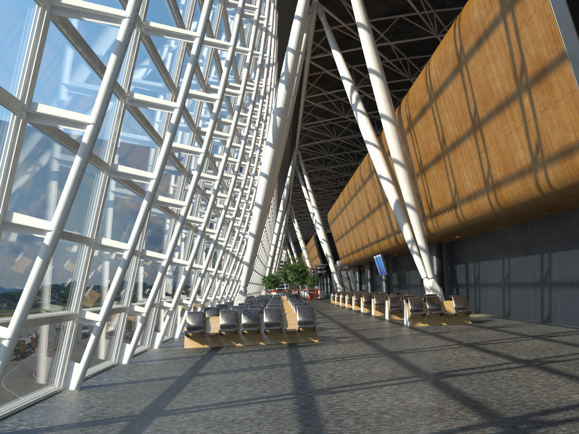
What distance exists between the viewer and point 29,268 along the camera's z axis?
626 cm

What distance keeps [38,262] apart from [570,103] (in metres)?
9.53

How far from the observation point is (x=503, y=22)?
468 inches

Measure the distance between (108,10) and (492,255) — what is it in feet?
55.1

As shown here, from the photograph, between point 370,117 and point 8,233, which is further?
point 370,117

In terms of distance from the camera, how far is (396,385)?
22.9 ft

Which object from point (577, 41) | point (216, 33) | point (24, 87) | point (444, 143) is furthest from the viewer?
point (444, 143)

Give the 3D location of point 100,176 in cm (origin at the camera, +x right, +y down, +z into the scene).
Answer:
(-278, -59, 802)

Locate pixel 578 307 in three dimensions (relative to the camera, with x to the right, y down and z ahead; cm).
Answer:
(742, 233, 1384)

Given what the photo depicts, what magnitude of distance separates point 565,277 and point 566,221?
1.49 m

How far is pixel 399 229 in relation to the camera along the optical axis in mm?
25277

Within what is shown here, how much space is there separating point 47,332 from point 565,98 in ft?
32.1

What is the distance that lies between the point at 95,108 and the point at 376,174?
2222 centimetres

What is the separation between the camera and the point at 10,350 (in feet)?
16.9

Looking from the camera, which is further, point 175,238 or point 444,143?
point 444,143

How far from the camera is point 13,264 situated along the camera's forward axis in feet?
19.3

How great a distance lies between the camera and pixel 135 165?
9.60 meters

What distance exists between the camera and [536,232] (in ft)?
52.6

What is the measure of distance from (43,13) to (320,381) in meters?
5.58

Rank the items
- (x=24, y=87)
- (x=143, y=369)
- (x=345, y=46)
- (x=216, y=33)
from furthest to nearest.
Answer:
(x=345, y=46)
(x=216, y=33)
(x=143, y=369)
(x=24, y=87)

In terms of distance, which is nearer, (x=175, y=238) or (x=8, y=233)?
(x=8, y=233)

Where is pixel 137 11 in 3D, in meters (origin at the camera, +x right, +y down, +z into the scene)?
(-1.53, -2.05, 5.62)

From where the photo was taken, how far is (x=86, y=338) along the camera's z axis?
863 cm
